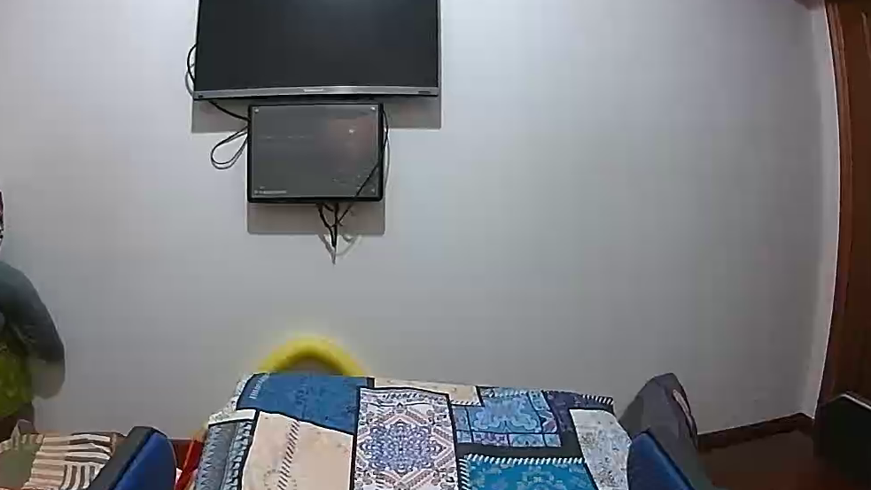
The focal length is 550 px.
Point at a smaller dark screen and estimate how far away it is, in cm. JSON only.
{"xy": [316, 152], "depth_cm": 151.8}
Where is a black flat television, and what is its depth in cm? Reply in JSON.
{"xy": [316, 28], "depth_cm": 147.1}
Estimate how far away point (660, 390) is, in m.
1.68
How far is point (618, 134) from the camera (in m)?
1.68
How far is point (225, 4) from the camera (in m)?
1.43
